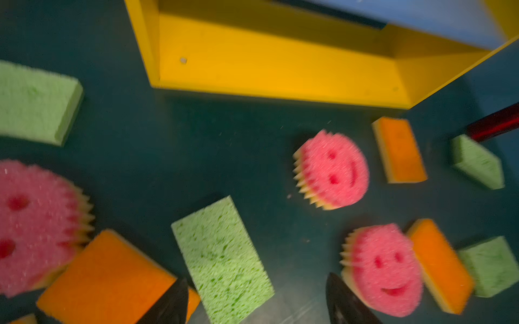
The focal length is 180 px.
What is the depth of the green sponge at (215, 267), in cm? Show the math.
Actual size ≈ 7.2 cm
Endpoints: (192, 279), (255, 249)
Size in pixels = √((255 − 192)² + (279 − 249)²) = 70 px
Depth = focal length × actual size ÷ size in pixels = 180 × 7.2 ÷ 70 = 18.5 cm
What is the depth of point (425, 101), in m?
0.436
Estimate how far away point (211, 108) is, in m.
0.268
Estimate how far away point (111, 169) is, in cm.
21.0
